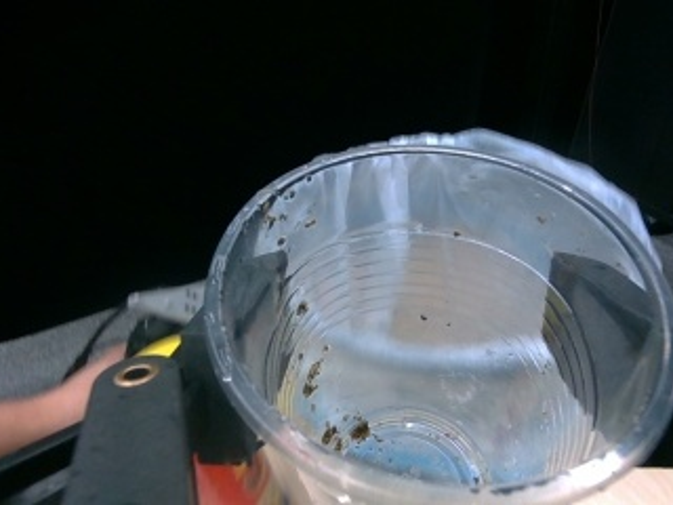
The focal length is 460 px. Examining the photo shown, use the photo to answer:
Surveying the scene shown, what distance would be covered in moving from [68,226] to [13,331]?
313mm

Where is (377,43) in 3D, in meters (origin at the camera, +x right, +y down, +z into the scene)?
(0.117, -0.589, 1.276)

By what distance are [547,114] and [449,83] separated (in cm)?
39.3

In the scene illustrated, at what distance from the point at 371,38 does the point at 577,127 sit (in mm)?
859

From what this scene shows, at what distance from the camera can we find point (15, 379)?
1.320 m

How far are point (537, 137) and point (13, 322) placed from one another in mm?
1672

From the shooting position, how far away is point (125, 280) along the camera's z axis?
126.6cm

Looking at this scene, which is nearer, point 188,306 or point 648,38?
point 188,306

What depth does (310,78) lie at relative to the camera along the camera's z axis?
4.054 feet

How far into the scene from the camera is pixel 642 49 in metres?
1.328

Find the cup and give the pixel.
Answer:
(438,325)

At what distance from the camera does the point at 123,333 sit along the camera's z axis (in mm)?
1280

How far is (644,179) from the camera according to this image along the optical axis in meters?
1.536

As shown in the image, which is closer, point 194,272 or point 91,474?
point 91,474

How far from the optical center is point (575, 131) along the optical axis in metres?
1.604

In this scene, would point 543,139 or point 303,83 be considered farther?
point 543,139

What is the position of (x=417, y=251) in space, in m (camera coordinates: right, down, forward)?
(0.026, 0.000, 0.146)

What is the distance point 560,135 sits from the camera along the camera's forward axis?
1.620 metres
